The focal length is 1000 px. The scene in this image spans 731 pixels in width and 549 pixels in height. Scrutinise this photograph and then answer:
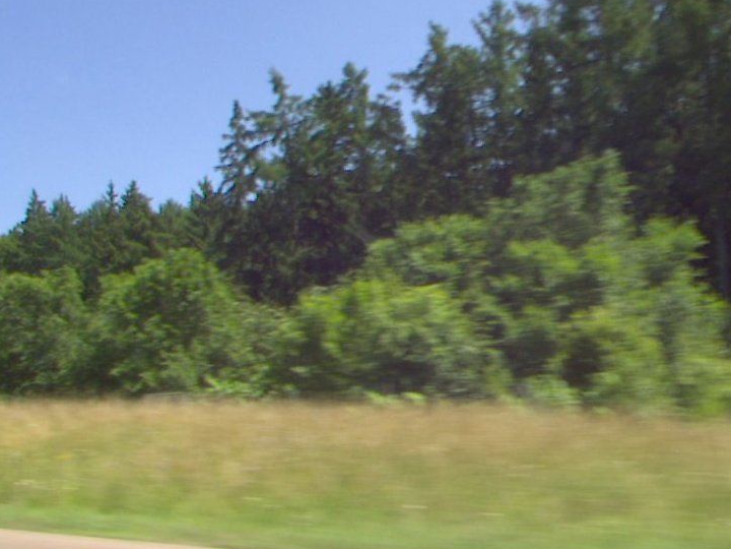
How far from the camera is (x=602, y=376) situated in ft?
73.7

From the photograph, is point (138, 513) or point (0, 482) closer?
point (138, 513)

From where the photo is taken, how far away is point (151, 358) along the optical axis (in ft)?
164

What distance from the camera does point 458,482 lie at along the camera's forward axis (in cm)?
1410

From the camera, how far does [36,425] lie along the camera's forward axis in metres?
22.1

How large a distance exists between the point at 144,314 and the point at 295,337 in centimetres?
1886

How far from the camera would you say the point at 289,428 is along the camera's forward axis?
16.0 metres

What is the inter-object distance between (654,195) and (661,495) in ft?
136

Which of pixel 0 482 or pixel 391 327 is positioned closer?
pixel 0 482

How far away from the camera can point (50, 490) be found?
56.0ft

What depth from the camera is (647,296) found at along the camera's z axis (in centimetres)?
3543

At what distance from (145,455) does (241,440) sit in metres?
1.59

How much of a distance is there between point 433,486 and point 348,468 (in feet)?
5.81

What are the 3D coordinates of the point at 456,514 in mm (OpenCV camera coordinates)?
(1214, 3089, 13094)

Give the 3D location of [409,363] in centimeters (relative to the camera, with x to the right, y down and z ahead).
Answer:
(141, 270, 3139)

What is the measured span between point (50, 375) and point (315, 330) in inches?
1311

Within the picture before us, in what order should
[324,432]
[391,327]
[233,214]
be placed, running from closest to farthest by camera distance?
[324,432] < [391,327] < [233,214]

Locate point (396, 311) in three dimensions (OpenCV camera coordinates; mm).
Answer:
(1036, 1141, 31745)

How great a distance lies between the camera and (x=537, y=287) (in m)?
33.2

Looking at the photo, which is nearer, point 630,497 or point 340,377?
point 630,497

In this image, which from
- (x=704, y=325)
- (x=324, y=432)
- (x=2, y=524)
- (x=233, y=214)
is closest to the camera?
(x=2, y=524)

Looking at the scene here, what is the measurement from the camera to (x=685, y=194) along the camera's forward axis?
180 ft

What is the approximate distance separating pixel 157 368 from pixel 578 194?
21774mm
